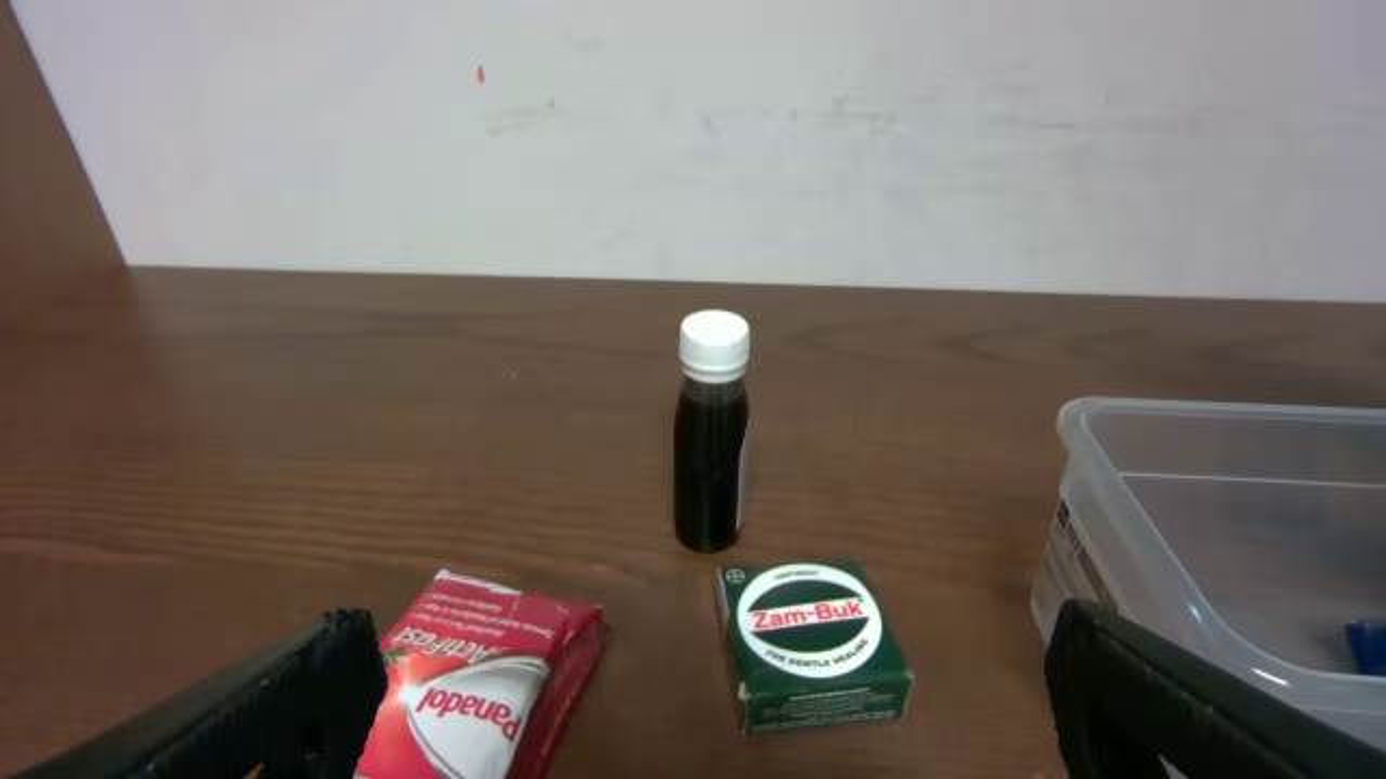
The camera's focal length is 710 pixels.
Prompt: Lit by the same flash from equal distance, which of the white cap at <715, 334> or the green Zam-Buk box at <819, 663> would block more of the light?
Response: the green Zam-Buk box

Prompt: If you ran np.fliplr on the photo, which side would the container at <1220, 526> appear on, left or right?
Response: left

